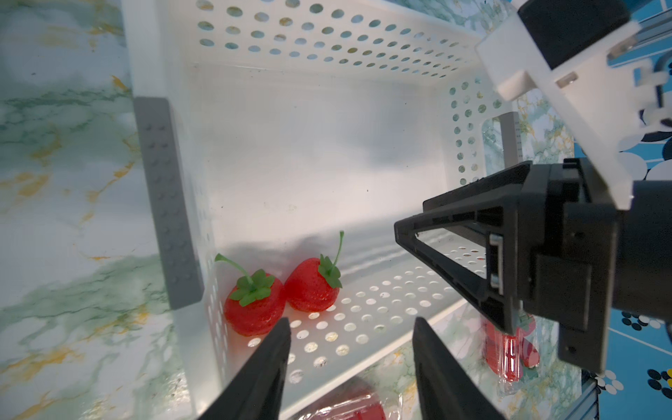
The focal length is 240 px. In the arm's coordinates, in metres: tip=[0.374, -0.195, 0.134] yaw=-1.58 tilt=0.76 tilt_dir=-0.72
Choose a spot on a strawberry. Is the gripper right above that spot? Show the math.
Strawberry: at (313, 285)
Going straight down, the gripper lands at: (276, 278)
Error right in the image: about 0.026 m
Error up in the image: about -0.006 m
Image right, in the arm's axes = (cos(yaw), sin(yaw)) = (cos(-1.58), sin(-1.58)) = (-0.009, -1.000)
Image up, in the arm's axes = (-sin(yaw), cos(yaw)) = (1.000, -0.009)
Move = error right * image right + error up * image up = 0.026 * (-0.009, -1.000) + (-0.006) * (1.000, -0.009) = (-0.006, -0.026) m
Target = tip + move = (0.374, -0.195) + (-0.006, -0.026) = (0.368, -0.221) m
Length of the move = sqrt((-0.006)^2 + (-0.026)^2) = 0.027 m
Lined up (within 0.02 m)? 0.027 >= 0.02, so no
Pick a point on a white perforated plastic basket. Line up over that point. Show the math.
White perforated plastic basket: at (332, 102)
Going straight down, the gripper lands at: (276, 278)
Error right in the image: about 0.054 m
Error up in the image: about 0.147 m
Image right, in the arm's axes = (cos(yaw), sin(yaw)) = (cos(-1.58), sin(-1.58)) = (-0.009, -1.000)
Image up, in the arm's axes = (-sin(yaw), cos(yaw)) = (1.000, -0.009)
Move = error right * image right + error up * image up = 0.054 * (-0.009, -1.000) + 0.147 * (1.000, -0.009) = (0.147, -0.055) m
Target = tip + move = (0.374, -0.195) + (0.147, -0.055) = (0.521, -0.250) m
Length of the move = sqrt(0.147^2 + (-0.055)^2) = 0.157 m
Lined up before moving (within 0.02 m)? 0.157 >= 0.02, so no
